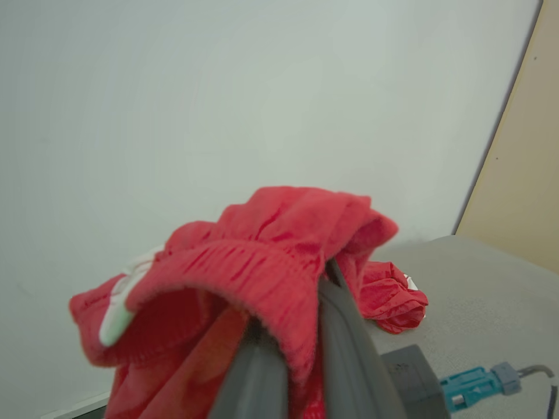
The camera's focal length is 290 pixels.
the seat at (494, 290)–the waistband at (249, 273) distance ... 88cm
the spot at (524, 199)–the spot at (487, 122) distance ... 43cm
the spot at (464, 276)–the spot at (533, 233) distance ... 88cm
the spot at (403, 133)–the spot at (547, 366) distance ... 75cm
